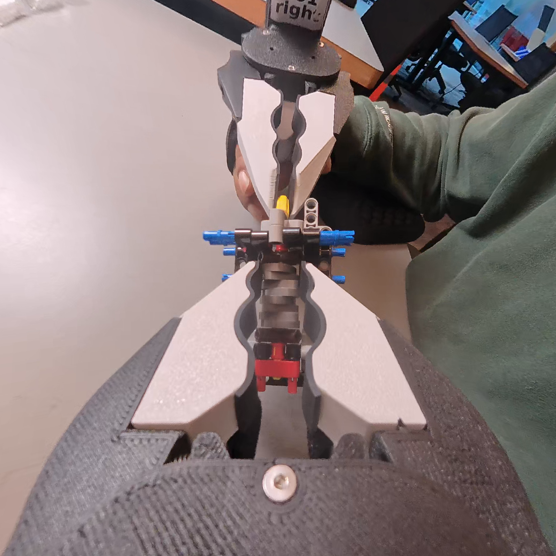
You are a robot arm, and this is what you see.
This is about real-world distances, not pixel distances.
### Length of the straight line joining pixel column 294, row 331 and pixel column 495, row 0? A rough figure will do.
approximately 666 cm

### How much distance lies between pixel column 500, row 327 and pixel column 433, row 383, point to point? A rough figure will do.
approximately 22 cm

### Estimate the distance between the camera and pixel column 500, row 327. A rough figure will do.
approximately 23 cm

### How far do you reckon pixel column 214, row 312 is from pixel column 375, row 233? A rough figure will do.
approximately 29 cm

